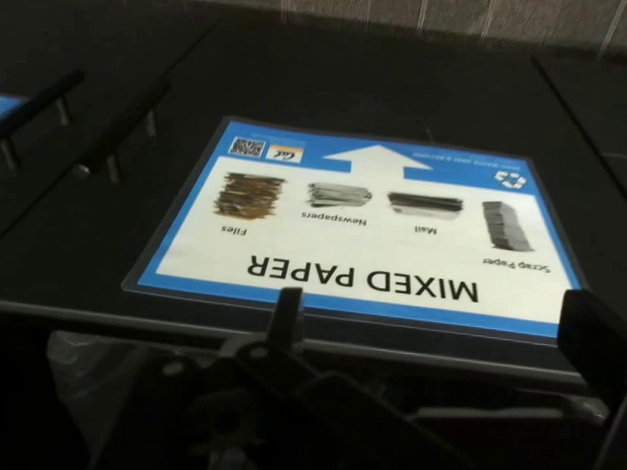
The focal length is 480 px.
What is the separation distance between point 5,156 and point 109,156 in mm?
89

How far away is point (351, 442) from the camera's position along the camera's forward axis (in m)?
0.080

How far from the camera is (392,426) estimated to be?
0.272ft

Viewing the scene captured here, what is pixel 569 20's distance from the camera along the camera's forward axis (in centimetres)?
74.8

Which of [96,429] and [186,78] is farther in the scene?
[186,78]

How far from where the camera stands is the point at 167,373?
0.349 feet

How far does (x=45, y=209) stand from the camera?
335mm

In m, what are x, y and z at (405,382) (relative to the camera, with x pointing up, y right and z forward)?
(-0.091, 0.056, 0.291)

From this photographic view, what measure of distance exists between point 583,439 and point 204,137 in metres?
0.392

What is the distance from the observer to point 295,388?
0.315ft

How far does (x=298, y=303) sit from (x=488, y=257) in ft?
0.728

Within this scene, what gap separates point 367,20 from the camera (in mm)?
788

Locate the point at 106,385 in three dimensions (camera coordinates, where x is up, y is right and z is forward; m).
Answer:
(-0.117, -0.160, 0.383)

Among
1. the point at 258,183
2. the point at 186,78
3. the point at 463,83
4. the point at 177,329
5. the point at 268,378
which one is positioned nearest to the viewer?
the point at 268,378

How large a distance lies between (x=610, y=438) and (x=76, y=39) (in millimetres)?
665

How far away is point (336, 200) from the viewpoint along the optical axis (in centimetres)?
36.8

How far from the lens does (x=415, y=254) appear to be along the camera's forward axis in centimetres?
32.5

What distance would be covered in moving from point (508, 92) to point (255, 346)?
0.564 m

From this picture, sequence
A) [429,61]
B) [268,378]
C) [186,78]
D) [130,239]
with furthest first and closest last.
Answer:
[429,61] > [186,78] > [130,239] > [268,378]

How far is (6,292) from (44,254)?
0.033 m

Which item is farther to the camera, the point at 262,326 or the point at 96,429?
the point at 96,429

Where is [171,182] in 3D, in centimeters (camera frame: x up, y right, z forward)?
(4.0, -10.7, 37.1)

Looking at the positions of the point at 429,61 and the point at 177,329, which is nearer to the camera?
the point at 177,329
